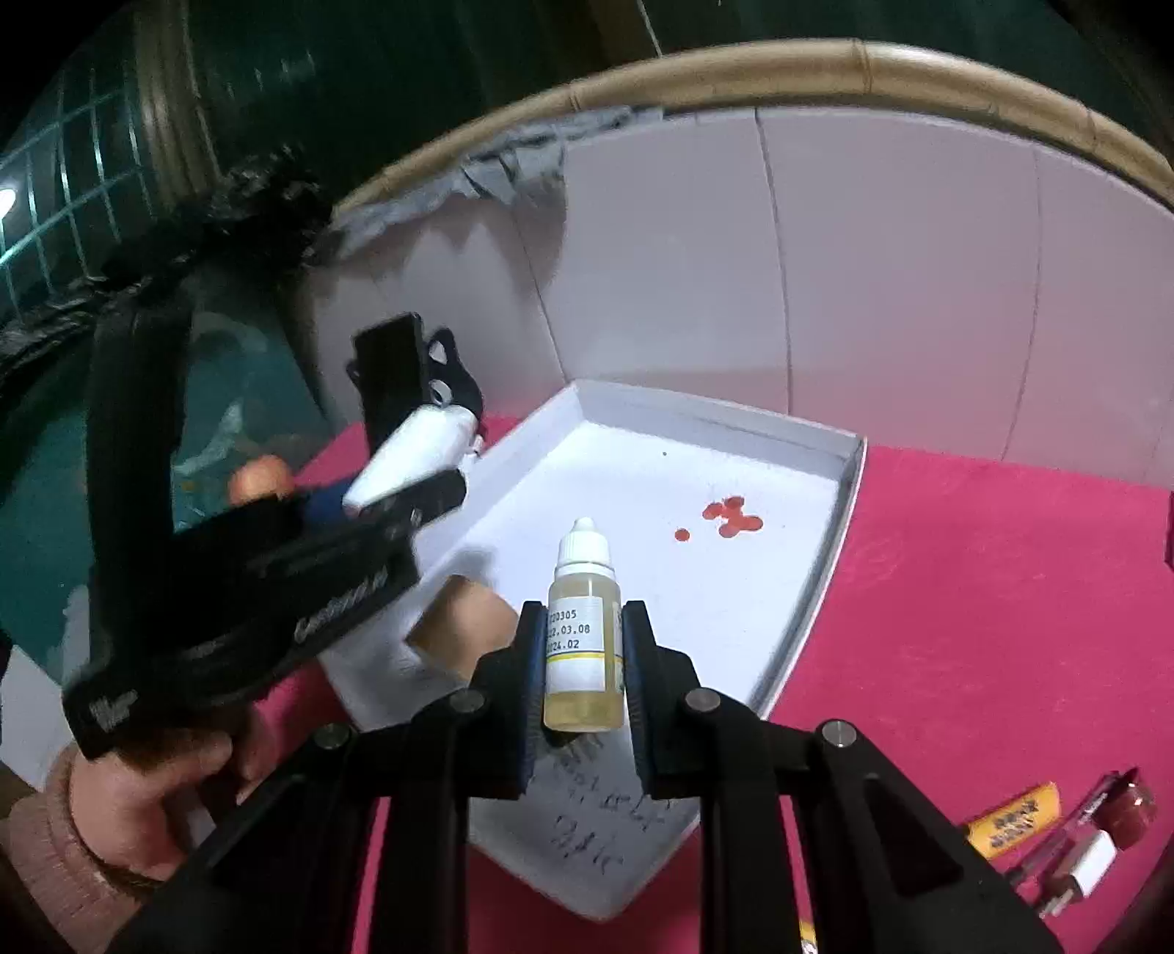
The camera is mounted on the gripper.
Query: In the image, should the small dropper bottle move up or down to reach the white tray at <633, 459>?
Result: Up.
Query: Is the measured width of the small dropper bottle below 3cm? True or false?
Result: True.
